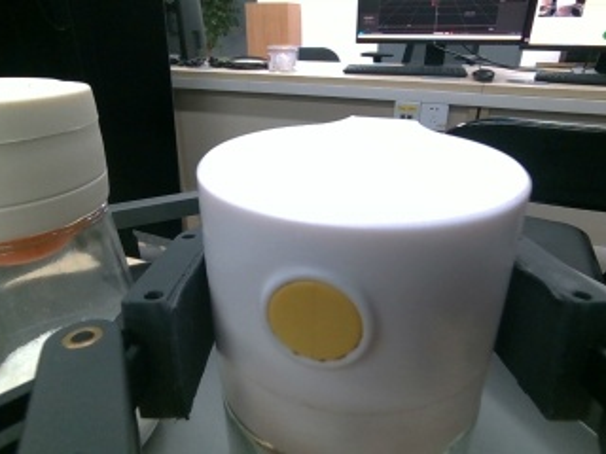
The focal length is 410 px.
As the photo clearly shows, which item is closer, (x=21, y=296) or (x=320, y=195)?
(x=320, y=195)

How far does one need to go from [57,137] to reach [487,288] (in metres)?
0.146

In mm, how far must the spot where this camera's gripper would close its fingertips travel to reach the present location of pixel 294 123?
1506

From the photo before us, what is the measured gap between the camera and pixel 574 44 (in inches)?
53.19

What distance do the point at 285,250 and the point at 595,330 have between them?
0.184 ft

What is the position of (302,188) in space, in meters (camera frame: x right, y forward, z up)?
(0.000, 0.070, 0.007)

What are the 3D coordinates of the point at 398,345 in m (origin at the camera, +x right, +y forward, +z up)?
(0.016, 0.067, -0.019)

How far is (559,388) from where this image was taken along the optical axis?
74 millimetres

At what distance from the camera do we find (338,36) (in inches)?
133.09

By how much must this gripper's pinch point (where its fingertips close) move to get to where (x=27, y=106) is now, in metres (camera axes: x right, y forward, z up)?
(-0.101, 0.023, 0.046)

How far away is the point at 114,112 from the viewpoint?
1.422 meters

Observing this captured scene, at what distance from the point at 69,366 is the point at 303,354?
36 millimetres

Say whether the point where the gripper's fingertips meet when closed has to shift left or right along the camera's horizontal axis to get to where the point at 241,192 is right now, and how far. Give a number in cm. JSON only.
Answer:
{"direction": "left", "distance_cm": 2.1}

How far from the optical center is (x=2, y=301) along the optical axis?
0.498 ft

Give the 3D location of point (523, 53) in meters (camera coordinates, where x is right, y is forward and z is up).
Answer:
(0.838, 1.540, 0.659)

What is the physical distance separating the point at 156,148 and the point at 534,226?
4.016 ft

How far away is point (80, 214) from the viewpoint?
0.159m

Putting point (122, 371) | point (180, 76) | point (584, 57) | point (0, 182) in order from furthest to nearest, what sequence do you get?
point (180, 76) > point (584, 57) > point (0, 182) > point (122, 371)

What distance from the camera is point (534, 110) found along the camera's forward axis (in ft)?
4.054

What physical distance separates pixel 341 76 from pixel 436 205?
150.6cm

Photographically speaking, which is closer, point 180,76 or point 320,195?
point 320,195

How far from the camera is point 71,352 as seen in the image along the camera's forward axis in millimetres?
65

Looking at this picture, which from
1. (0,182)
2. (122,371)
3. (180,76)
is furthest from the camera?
(180,76)

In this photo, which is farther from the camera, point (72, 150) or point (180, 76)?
point (180, 76)

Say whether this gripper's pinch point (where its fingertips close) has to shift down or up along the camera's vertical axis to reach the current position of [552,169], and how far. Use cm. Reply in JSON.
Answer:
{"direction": "up", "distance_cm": 11.1}

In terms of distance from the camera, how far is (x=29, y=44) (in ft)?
4.245
